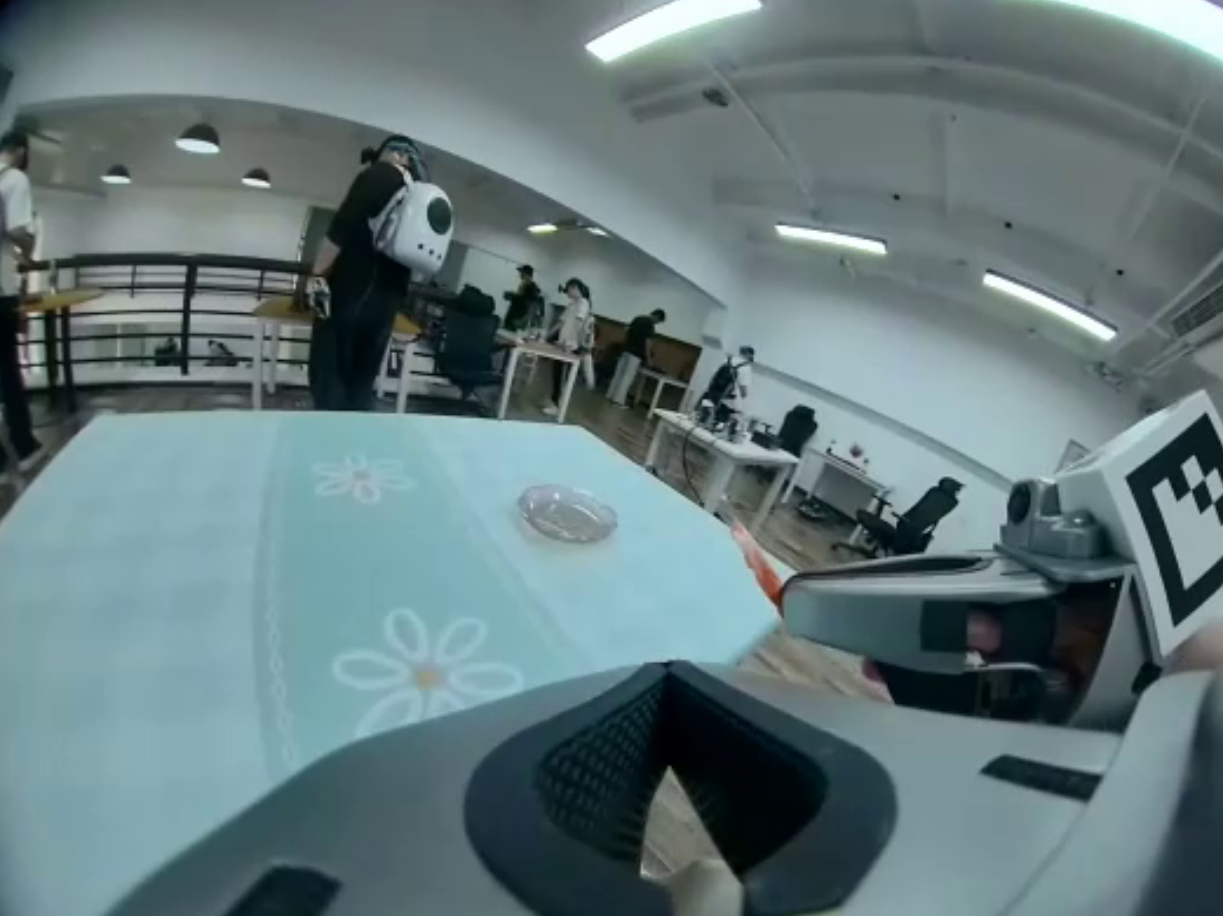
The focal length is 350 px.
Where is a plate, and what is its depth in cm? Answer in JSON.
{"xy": [569, 515], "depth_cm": 55.5}
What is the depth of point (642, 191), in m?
3.124
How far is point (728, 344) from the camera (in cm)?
495.4
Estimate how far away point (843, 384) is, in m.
3.967
